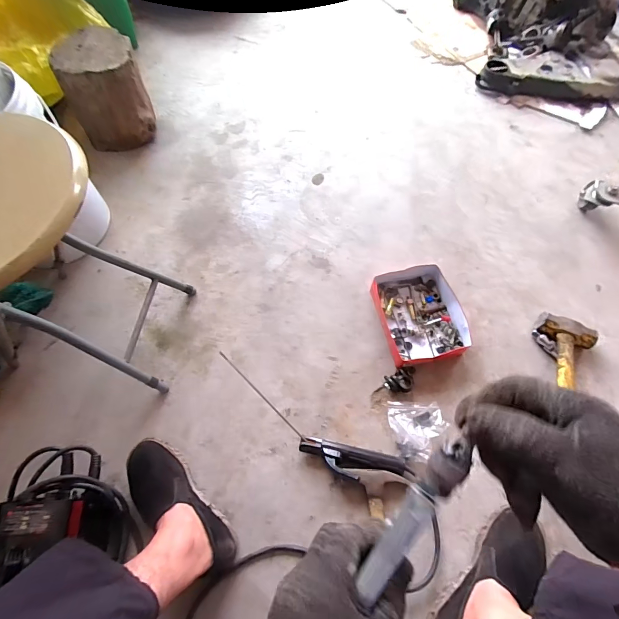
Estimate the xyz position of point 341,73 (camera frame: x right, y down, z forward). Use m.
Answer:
(0.108, -0.808, 1.212)

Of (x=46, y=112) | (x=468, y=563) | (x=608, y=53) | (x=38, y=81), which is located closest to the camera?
(x=468, y=563)

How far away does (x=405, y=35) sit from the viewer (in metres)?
1.27

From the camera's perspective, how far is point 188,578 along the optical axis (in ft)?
1.63

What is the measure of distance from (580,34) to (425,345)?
3.858 feet

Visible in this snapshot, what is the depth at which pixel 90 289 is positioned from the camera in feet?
2.76

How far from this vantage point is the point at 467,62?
1.20 metres

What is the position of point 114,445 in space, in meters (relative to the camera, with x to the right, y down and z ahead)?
(-0.372, 0.260, 0.676)

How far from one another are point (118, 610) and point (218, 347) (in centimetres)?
46.0

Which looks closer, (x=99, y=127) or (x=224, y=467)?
(x=224, y=467)

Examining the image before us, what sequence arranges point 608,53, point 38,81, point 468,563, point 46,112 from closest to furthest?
1. point 468,563
2. point 46,112
3. point 38,81
4. point 608,53

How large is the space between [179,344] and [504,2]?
1.57 m

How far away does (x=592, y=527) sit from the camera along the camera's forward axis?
8.05 inches

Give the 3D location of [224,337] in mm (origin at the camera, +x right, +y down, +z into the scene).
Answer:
(-187, 63, 783)

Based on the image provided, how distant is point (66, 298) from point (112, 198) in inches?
12.57

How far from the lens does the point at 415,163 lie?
3.292 ft

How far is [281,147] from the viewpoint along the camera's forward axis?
1048mm

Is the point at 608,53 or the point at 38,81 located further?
the point at 608,53

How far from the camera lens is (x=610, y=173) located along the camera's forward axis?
0.97m

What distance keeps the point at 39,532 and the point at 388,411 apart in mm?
581

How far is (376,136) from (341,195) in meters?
0.25

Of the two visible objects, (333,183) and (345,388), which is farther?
(333,183)

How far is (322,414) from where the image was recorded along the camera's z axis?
2.381 ft
